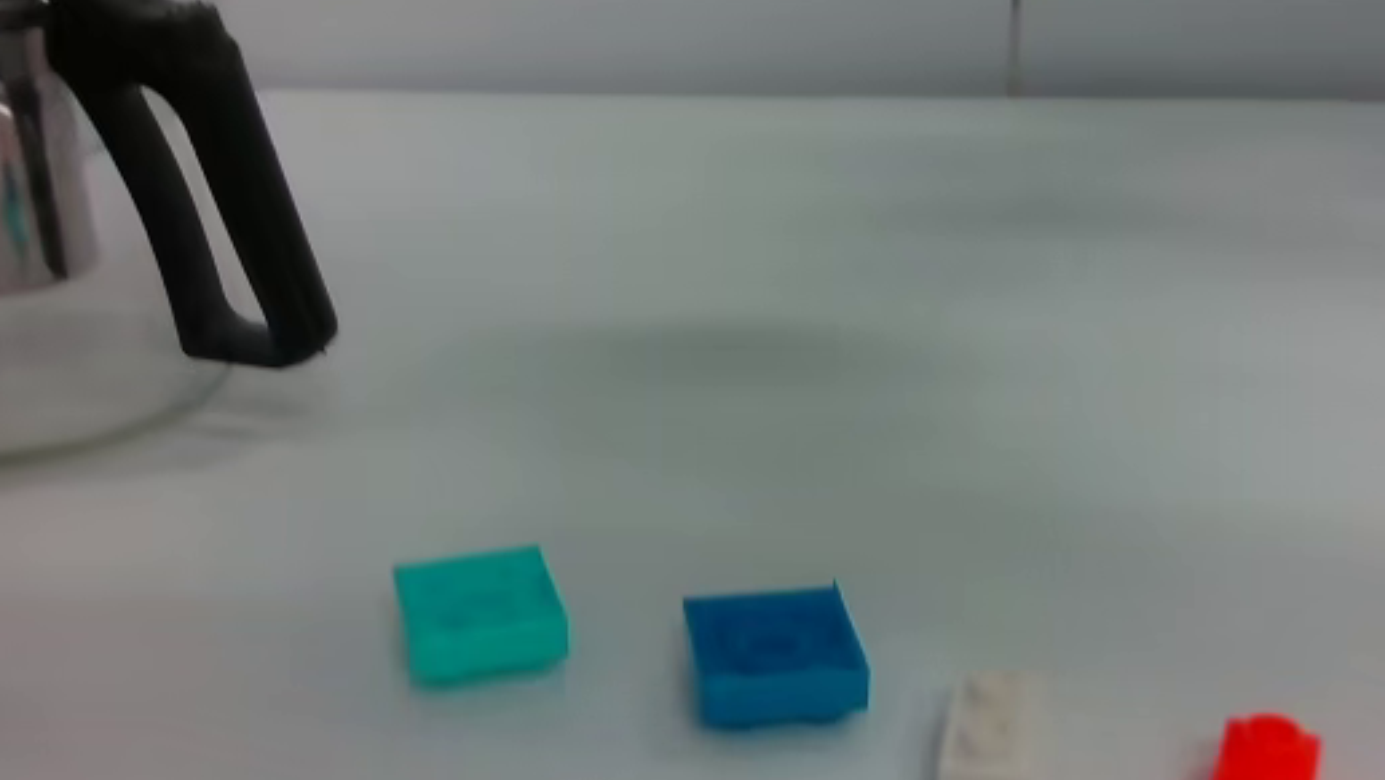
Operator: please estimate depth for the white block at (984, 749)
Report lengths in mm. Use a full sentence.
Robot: In camera coordinates, the white block at (984, 749) has a depth of 284 mm.
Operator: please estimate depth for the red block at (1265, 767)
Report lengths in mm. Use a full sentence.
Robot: In camera coordinates, the red block at (1265, 767) has a depth of 277 mm.
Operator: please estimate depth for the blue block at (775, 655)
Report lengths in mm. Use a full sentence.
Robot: In camera coordinates, the blue block at (775, 655) has a depth of 309 mm.
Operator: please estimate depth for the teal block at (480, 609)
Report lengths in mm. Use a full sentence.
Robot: In camera coordinates, the teal block at (480, 609) has a depth of 328 mm.
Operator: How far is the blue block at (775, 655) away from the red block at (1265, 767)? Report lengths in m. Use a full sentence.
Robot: The Euclidean distance from the blue block at (775, 655) to the red block at (1265, 767) measures 0.087 m.
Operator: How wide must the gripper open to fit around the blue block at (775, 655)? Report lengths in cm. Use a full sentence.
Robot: To grasp the blue block at (775, 655), the gripper must open about 3.3 cm.
